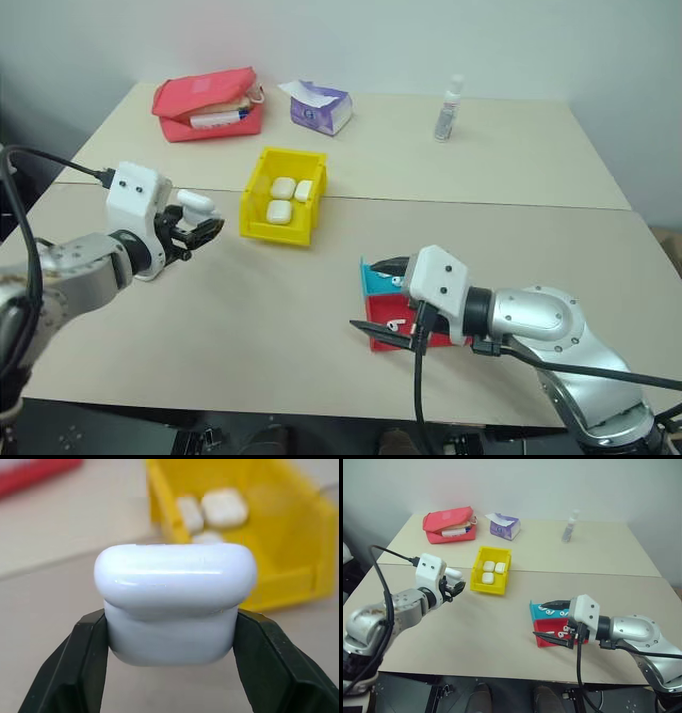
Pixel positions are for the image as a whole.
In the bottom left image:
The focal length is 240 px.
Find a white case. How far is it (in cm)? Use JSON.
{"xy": [175, 603], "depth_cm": 7.2}
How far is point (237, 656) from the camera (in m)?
0.088
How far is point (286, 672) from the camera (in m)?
0.061
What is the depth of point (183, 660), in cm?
8.7
